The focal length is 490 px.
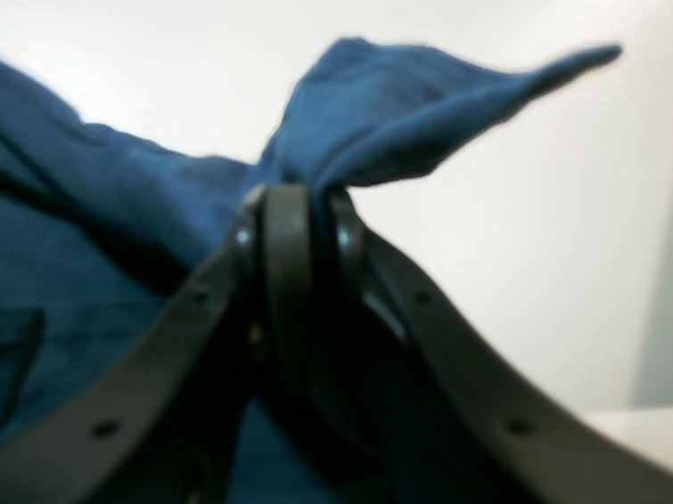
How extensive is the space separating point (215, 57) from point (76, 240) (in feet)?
0.409

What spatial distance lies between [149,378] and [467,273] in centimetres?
21.0

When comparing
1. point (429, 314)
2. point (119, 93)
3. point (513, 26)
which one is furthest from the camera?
point (513, 26)

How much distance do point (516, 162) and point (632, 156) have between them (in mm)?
83

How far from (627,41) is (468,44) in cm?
12.1

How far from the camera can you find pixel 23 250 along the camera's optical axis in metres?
0.176

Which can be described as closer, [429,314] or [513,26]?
[429,314]

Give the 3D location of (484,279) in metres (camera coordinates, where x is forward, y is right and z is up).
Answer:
(0.254, 0.075, -0.014)

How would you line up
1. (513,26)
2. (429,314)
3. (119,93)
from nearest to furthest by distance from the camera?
(429,314), (119,93), (513,26)

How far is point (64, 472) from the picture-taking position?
48 millimetres

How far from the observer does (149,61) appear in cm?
24.1

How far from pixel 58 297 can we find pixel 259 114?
0.131 m

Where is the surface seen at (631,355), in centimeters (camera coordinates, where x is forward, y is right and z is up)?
(26.3, 15.5, -5.5)

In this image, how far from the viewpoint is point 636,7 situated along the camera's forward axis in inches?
13.71

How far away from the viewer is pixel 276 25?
0.267 meters

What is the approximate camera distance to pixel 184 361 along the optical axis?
2.63 inches

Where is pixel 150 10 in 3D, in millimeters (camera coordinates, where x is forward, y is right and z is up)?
(250, -97, 125)

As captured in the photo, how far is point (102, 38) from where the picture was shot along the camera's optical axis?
9.38 inches

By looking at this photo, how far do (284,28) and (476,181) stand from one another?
13.4cm

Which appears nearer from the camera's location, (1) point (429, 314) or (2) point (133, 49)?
(1) point (429, 314)

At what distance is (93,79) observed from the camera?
9.08 inches

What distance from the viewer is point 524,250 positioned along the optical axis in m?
0.265

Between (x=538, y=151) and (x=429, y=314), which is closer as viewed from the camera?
(x=429, y=314)
